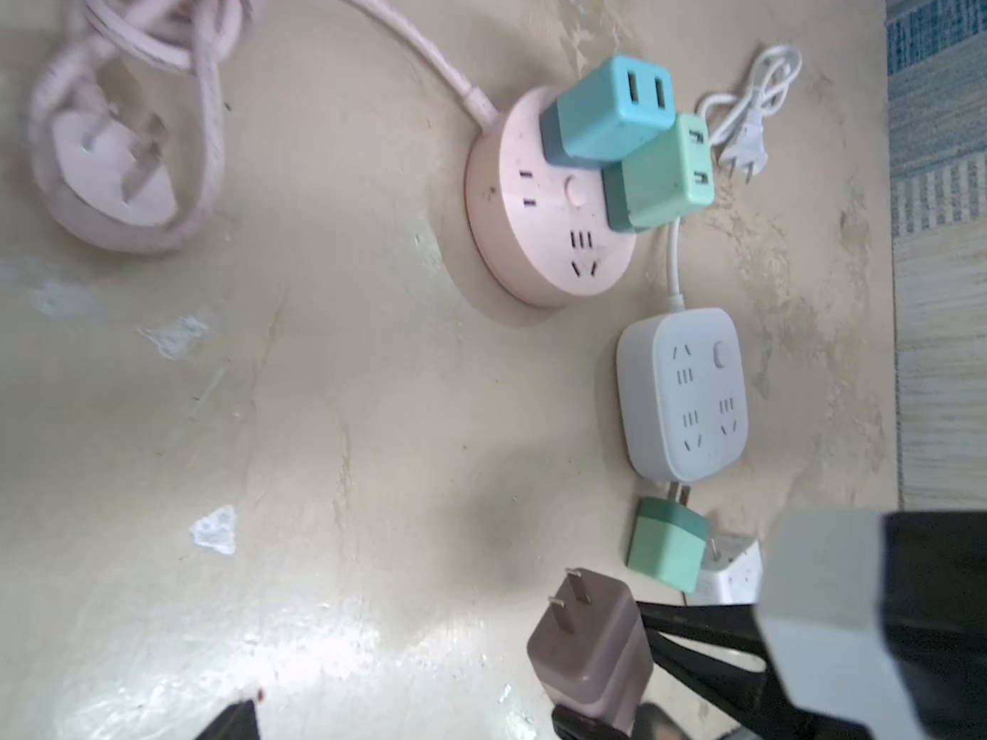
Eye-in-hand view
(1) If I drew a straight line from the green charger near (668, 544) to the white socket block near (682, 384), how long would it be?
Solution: 3.6 inches
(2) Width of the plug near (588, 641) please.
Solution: 1.7 inches
